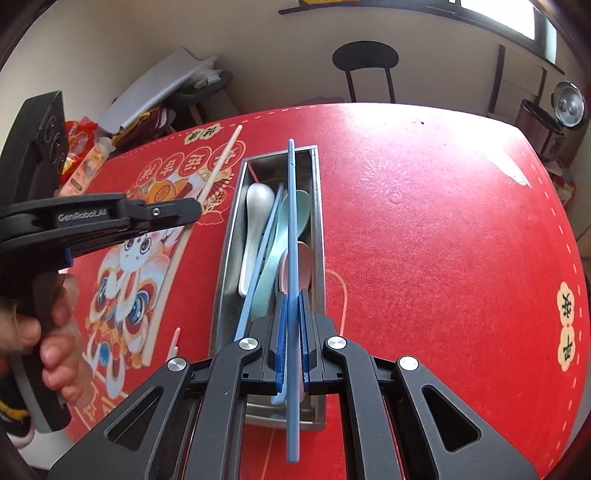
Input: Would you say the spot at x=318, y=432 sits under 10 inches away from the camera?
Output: Yes.
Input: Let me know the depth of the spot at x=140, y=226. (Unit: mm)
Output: Depth: 115 millimeters.
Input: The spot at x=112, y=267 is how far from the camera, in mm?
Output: Maybe 311 millimeters.
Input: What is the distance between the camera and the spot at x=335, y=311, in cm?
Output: Estimated at 20.0 centimeters.
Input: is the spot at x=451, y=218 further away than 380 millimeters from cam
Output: No.
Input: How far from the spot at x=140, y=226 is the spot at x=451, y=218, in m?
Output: Somewhere around 0.289 meters.
